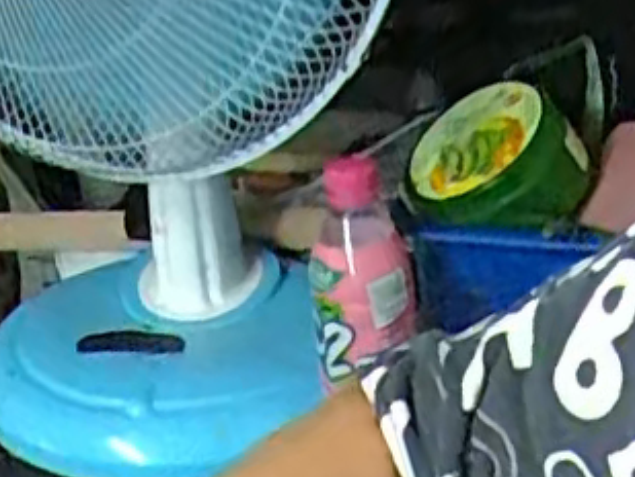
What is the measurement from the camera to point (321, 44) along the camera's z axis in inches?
23.52

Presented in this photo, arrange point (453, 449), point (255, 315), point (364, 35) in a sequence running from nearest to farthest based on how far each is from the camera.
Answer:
point (453, 449) → point (364, 35) → point (255, 315)

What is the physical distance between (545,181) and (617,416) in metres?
0.41

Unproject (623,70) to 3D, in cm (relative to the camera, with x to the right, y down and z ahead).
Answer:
(20.8, -11.4, 78.3)

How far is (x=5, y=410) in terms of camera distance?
2.463 feet

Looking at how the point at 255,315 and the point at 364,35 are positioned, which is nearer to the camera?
the point at 364,35

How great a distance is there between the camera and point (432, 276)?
660mm

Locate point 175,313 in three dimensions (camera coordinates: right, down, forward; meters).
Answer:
(-0.106, 0.056, 0.854)

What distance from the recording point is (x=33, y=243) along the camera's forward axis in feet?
3.30

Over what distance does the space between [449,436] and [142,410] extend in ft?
1.37

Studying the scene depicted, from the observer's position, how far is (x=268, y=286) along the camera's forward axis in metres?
0.85

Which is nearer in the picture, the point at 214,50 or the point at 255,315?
the point at 214,50

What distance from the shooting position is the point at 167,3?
0.58m

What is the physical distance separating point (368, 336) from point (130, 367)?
0.615 feet

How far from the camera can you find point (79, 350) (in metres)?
0.79

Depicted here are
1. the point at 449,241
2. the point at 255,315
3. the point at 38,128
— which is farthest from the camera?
the point at 255,315

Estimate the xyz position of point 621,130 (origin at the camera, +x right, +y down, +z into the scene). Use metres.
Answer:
(0.196, -0.070, 0.744)

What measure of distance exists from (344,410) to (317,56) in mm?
266

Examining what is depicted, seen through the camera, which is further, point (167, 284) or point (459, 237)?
point (167, 284)

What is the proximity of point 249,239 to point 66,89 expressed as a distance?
273mm

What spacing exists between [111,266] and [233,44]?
0.35 m

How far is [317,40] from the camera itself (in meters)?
0.59

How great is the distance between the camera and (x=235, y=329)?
0.82m
